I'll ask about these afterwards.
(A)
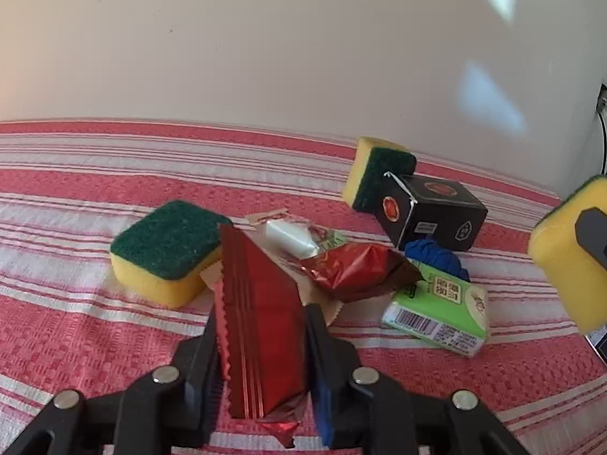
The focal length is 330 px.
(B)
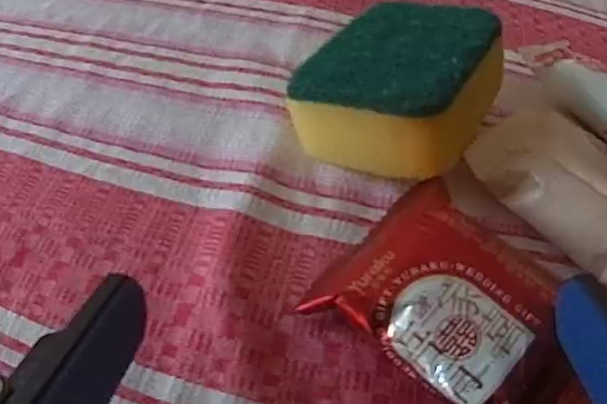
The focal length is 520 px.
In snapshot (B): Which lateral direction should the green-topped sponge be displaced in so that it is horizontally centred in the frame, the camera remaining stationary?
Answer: left
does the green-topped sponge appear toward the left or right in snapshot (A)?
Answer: left
